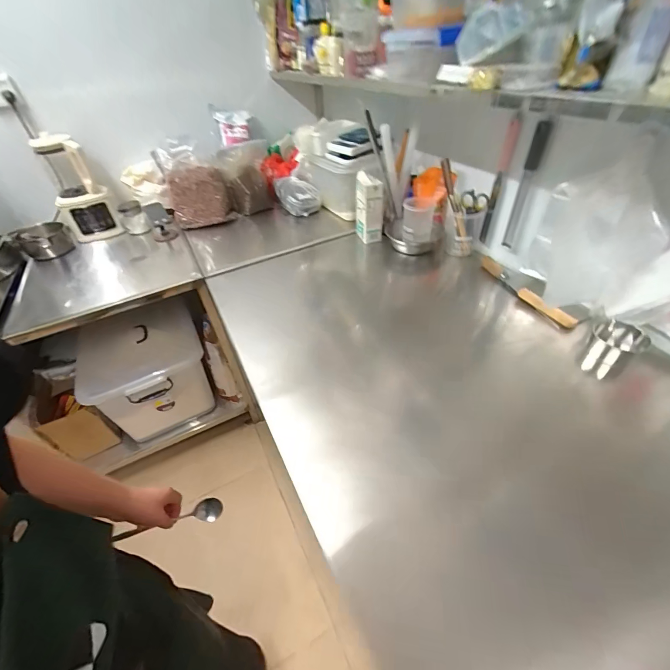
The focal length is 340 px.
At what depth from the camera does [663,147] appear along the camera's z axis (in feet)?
1.681

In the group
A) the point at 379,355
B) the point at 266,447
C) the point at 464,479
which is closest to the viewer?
the point at 464,479

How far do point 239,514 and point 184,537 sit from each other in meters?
0.197

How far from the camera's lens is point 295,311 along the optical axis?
58.26 inches

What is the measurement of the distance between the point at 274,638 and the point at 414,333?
107.7cm

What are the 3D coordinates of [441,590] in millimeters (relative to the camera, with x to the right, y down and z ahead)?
(339, 812, 1074)

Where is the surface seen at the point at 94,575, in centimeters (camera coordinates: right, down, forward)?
(-19.6, 19.6, 27.4)

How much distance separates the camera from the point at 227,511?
1.303 meters

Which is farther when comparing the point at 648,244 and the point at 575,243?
the point at 575,243

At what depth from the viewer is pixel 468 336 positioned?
3.664ft

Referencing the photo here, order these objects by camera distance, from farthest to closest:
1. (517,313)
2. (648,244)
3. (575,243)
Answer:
(517,313), (575,243), (648,244)

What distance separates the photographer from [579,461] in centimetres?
89.4

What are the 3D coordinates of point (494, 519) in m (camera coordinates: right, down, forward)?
(0.509, 0.590, 1.080)

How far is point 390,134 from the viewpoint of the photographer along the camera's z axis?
3.519ft

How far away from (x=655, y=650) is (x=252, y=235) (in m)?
1.625

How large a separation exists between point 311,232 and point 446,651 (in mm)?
1419

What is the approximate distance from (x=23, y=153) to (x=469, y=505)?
1947 mm

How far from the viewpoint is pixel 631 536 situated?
779 millimetres

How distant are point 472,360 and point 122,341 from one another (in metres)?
1.315

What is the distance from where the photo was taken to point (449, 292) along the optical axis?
1.105 metres

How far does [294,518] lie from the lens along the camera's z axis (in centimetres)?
130.6

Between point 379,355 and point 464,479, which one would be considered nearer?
point 464,479

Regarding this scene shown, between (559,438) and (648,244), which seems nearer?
(648,244)
